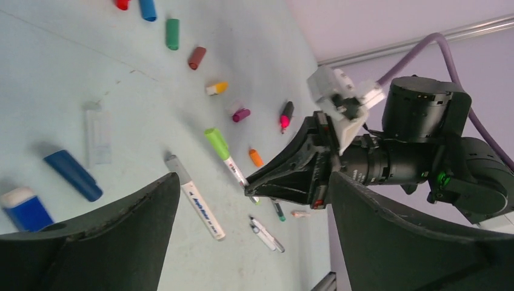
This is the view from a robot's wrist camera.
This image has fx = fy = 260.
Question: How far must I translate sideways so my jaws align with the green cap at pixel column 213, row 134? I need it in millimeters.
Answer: 43 mm to the left.

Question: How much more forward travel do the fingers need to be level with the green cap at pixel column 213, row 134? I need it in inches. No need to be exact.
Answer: ~4 in.

